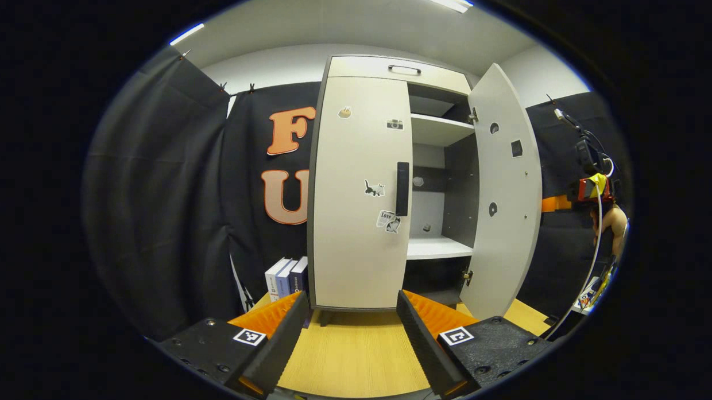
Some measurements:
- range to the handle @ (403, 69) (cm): 44.2
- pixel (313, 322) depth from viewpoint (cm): 51.5
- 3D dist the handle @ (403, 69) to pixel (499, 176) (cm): 47.4
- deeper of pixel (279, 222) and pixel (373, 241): pixel (279, 222)
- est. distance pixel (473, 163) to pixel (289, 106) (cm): 94.5
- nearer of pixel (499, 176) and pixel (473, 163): pixel (499, 176)
